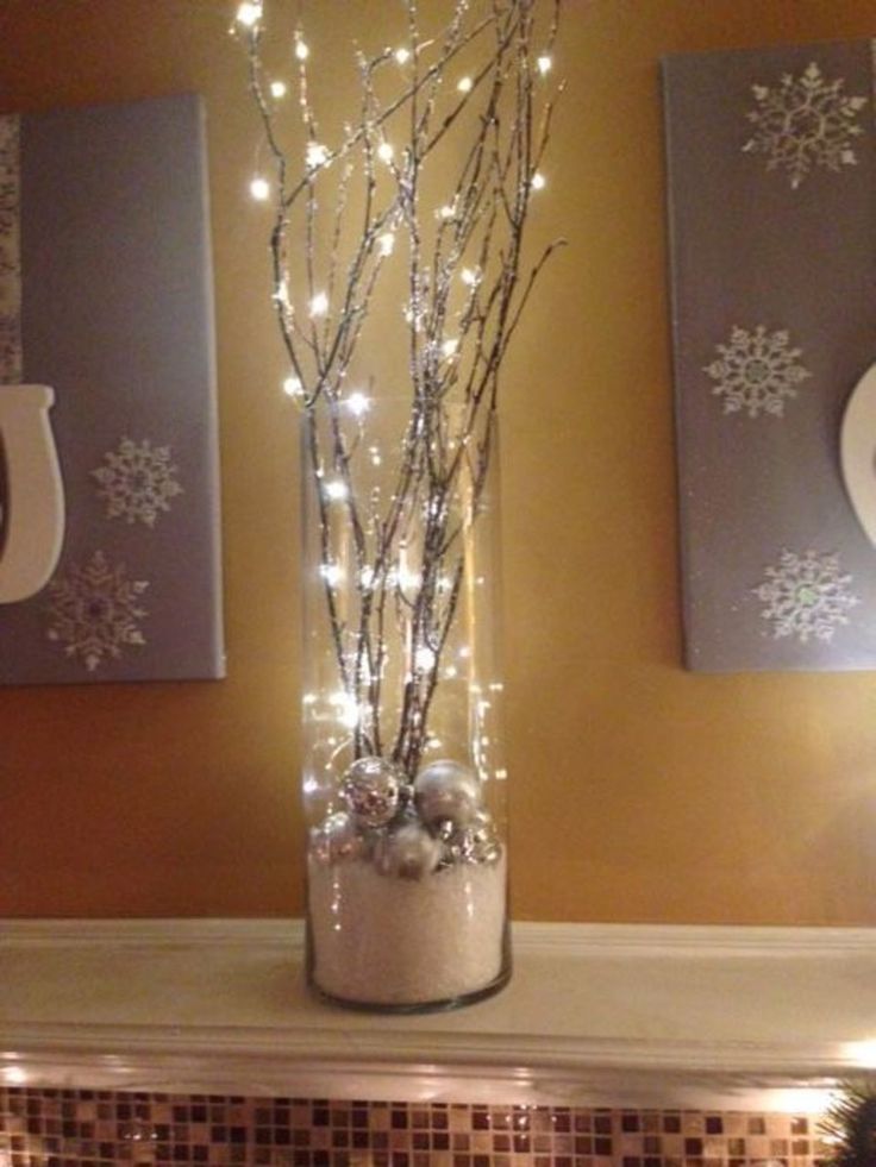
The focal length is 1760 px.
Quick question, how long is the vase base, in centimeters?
13 centimeters
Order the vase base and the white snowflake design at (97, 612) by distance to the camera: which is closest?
The vase base
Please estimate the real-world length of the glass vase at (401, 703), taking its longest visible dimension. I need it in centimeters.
46 centimeters
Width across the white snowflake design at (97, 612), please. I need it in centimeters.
8 centimeters
